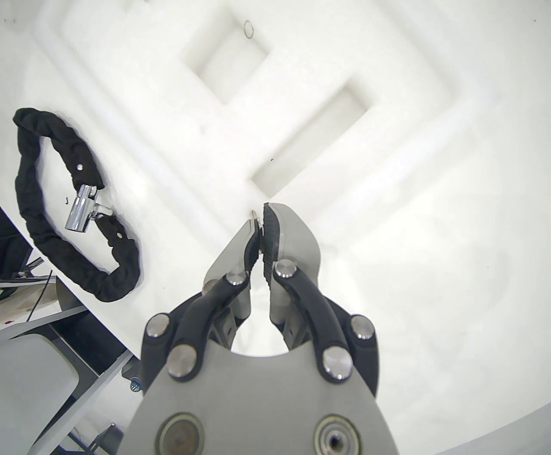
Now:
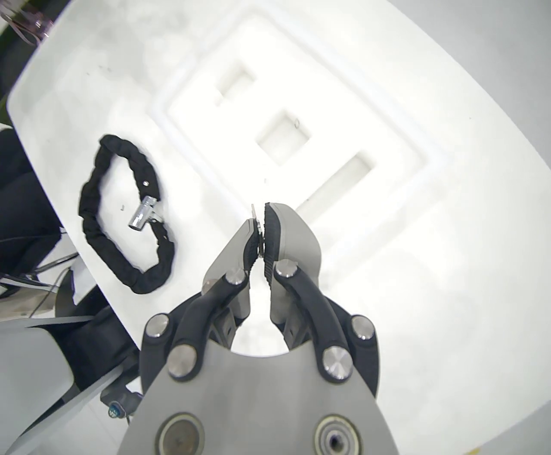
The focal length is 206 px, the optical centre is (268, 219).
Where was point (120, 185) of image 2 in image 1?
[57, 173]
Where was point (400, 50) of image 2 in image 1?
out of view
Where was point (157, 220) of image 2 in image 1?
[105, 214]
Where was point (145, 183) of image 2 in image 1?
[79, 167]
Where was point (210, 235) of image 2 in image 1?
[175, 225]
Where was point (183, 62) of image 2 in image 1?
out of view
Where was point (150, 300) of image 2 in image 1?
[127, 304]
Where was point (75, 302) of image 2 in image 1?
hidden
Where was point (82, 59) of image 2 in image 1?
out of view
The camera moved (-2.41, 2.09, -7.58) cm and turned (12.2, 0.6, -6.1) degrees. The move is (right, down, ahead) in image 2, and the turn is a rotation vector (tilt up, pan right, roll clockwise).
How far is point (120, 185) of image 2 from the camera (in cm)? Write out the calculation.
Same point in image 1: (57, 173)
Lens distortion: too large to triangulate
Depth by eye: about 32.6 cm
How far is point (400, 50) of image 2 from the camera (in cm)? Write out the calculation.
Same point in image 1: out of view, so can't triangulate
Depth by eye: about 23.0 cm
